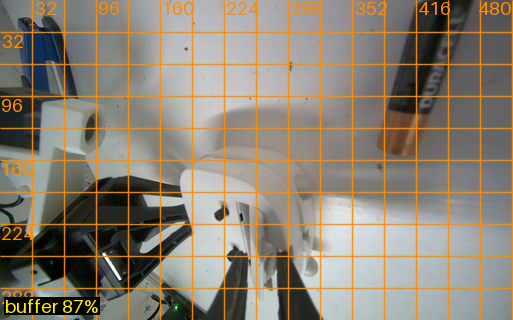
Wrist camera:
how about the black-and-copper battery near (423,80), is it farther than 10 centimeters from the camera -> no
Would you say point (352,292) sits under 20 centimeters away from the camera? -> yes
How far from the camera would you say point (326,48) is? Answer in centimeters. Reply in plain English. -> The depth is 8.5 centimeters.
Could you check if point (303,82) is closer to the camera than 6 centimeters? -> no
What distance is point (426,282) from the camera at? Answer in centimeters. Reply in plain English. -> The camera is 9.6 centimeters from point (426,282).
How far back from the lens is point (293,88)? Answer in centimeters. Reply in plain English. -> Somewhere near 9.9 centimeters.
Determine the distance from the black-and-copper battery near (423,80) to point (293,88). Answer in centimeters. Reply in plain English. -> It comes to 5.5 centimeters.
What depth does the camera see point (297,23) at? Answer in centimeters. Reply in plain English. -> The depth is 8.7 centimeters.
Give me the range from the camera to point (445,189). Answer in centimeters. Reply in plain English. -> About 7.9 centimeters.
